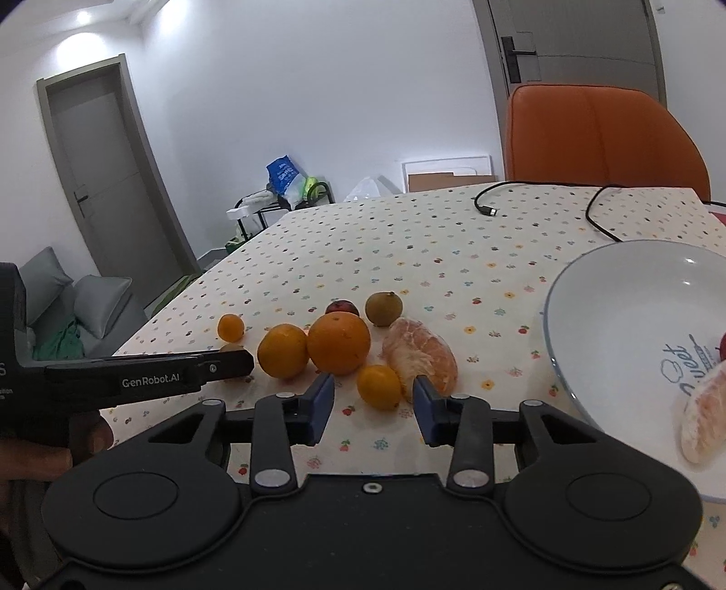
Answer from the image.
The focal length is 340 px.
Could you work out the distance between the white bowl seen at x=604, y=291 and the small orange fruit seen at x=379, y=387? Roughly is fine. ~16 cm
Based on this photo, what's the distance between the point at x=375, y=117 and the point at x=410, y=388? Roughly is fine. Somewhere around 173 cm.
depth of the small orange fruit seen at x=379, y=387
Roughly is fine. About 18 cm.
How far back from the lens is the white bowl seen at x=604, y=291? Roughly is fine. The camera is 19 cm from the white bowl seen at x=604, y=291.
